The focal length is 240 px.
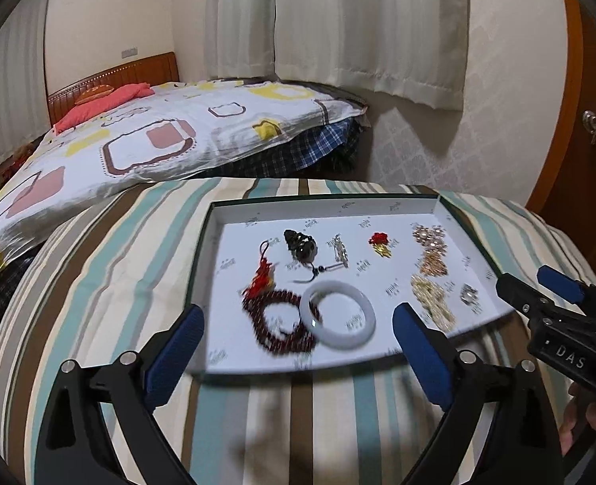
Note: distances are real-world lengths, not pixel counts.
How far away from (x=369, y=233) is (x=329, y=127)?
23.30 inches

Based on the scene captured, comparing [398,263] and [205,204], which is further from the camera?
[205,204]

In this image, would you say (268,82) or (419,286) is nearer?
(419,286)

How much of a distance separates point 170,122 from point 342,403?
75.4cm

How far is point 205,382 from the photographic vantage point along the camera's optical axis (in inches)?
6.52

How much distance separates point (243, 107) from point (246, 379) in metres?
0.770

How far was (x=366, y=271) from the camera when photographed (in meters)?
0.259

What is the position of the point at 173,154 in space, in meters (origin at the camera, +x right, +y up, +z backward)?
(-0.301, 0.211, -0.511)

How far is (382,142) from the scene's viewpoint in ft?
2.932

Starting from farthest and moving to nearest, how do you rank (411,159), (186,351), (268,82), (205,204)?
(268,82) > (411,159) > (205,204) > (186,351)

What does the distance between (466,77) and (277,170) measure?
0.724 m

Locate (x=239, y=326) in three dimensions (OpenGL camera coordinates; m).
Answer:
(-0.052, -0.075, -0.207)

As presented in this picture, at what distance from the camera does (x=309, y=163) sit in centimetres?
77.8

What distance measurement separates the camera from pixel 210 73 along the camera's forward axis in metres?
1.284

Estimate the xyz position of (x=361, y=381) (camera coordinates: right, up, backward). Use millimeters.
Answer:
(51, -113, -172)

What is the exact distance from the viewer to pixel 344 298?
0.233 metres

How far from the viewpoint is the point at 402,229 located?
0.312m

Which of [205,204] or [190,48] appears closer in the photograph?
[205,204]

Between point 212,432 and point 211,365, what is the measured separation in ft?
0.192

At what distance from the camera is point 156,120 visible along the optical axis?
59.9 centimetres

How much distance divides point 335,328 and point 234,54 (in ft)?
4.591

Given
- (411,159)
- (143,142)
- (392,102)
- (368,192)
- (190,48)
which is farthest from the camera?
(190,48)

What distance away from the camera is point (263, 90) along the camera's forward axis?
84.8 cm
